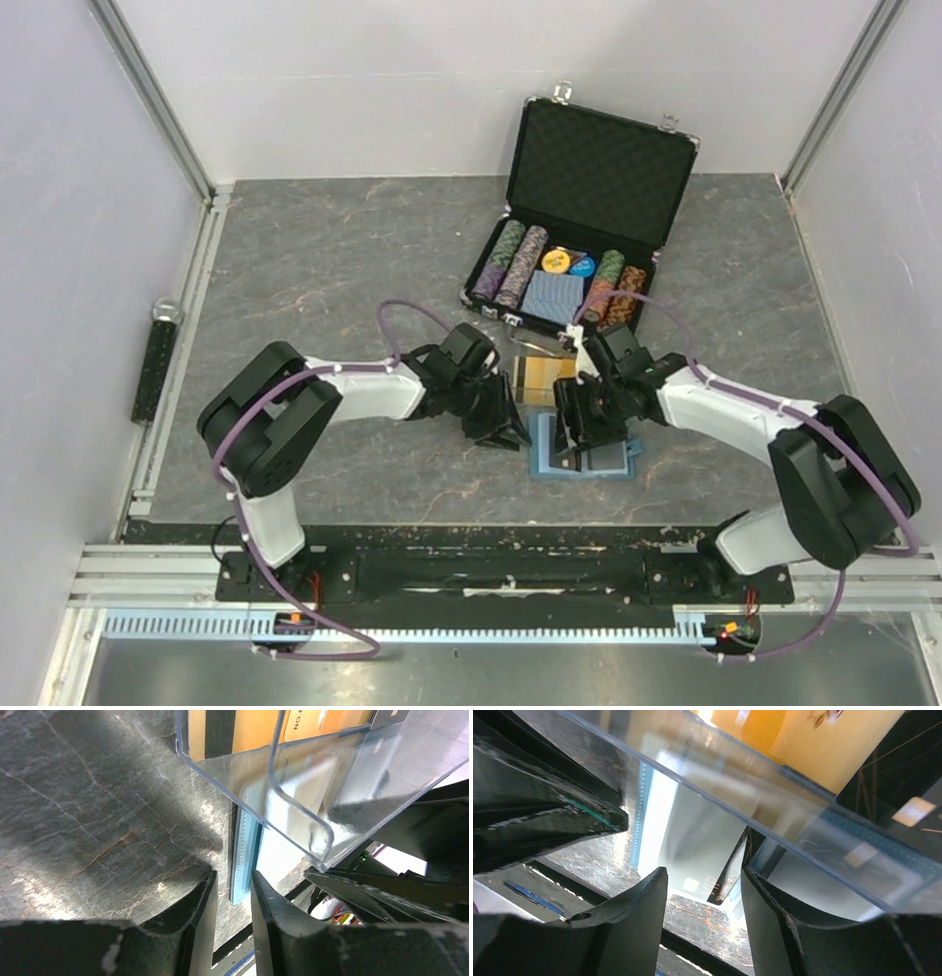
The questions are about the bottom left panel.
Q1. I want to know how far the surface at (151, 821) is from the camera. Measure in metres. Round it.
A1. 0.10 m

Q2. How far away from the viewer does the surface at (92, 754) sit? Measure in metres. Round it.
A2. 0.07 m

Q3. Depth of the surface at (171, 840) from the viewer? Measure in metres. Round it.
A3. 0.11 m

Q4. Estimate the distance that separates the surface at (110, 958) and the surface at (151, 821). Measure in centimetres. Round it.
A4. 7 cm

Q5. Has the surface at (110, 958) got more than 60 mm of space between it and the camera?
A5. no

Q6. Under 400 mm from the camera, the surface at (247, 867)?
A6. yes

